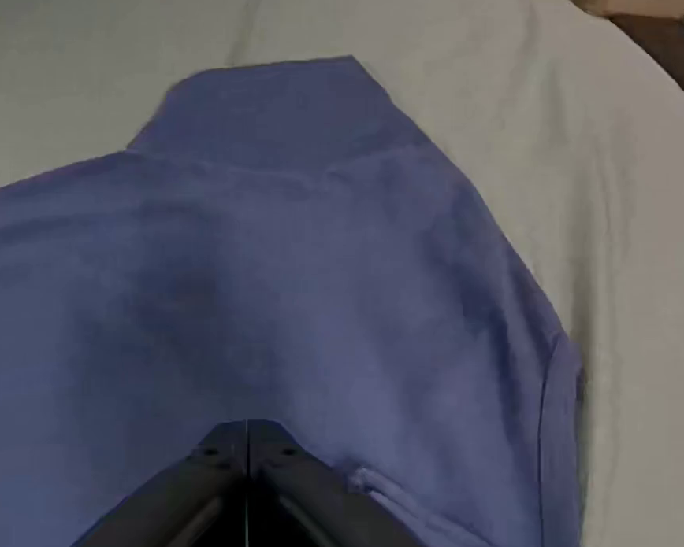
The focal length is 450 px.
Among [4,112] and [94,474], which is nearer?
[94,474]

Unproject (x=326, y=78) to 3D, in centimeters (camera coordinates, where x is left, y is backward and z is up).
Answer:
(0.8, -33.2, 15.4)

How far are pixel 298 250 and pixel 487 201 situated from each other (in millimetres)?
123

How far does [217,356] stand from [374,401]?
8.3 centimetres

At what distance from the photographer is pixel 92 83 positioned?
1.169 ft

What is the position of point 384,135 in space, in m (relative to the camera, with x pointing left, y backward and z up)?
(-0.032, -0.297, 0.093)

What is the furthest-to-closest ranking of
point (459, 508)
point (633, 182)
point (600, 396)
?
point (633, 182), point (600, 396), point (459, 508)

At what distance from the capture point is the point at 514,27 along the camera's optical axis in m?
0.38

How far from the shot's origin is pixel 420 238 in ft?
0.85

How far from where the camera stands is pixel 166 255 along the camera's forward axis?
0.26 metres

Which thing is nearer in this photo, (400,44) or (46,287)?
(46,287)

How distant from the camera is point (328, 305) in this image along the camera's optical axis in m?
0.24

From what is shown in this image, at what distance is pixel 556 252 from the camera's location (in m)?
0.26

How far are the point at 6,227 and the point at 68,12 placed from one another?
0.40m

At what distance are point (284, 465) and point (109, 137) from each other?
323 millimetres

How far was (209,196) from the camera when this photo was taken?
277 millimetres

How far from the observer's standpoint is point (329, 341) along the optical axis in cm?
22.9

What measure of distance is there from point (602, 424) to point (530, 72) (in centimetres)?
28.1

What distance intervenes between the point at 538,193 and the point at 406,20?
225mm

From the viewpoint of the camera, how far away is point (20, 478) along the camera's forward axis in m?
0.18

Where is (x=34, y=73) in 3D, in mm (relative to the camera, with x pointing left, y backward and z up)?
(336, -382, 226)

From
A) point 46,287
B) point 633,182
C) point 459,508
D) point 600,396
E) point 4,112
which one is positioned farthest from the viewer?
point 4,112

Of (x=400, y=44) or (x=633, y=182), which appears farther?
(x=400, y=44)
